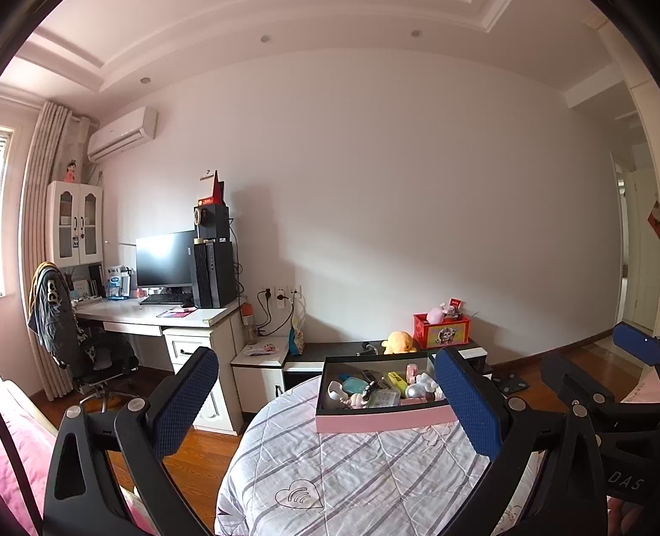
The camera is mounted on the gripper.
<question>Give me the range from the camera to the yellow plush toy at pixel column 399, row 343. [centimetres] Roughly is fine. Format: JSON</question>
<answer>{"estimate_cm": 137}</answer>
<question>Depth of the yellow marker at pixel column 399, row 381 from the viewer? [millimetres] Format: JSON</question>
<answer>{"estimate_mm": 568}</answer>
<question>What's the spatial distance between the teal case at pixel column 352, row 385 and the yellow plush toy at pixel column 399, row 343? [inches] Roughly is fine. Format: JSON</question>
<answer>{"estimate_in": 36}</answer>
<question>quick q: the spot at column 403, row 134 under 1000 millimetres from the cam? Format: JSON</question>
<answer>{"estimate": false}</answer>
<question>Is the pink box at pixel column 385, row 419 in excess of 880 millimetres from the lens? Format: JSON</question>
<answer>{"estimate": false}</answer>
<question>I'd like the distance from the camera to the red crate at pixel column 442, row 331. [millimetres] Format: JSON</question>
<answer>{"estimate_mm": 1435}</answer>
